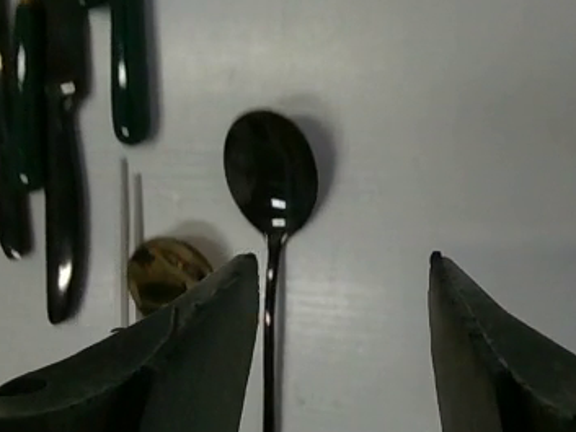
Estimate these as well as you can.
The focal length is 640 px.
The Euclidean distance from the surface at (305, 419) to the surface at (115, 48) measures 174 mm.
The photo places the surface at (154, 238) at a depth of 273 mm.
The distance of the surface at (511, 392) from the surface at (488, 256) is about 178 mm.
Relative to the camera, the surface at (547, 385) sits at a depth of 72 mm.
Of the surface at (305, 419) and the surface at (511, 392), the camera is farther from the surface at (305, 419).
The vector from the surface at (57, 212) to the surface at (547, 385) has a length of 255 mm.
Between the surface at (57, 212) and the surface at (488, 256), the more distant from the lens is the surface at (57, 212).
